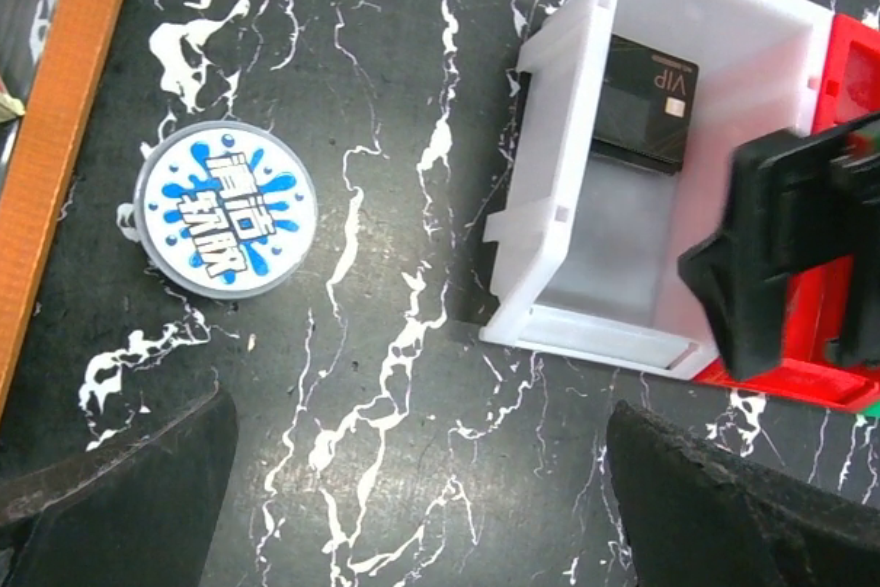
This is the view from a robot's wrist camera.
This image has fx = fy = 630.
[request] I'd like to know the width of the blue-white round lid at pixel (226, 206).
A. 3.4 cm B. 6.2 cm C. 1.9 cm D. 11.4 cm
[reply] B. 6.2 cm
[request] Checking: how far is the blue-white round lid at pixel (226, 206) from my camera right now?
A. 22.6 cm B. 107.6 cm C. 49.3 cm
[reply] A. 22.6 cm
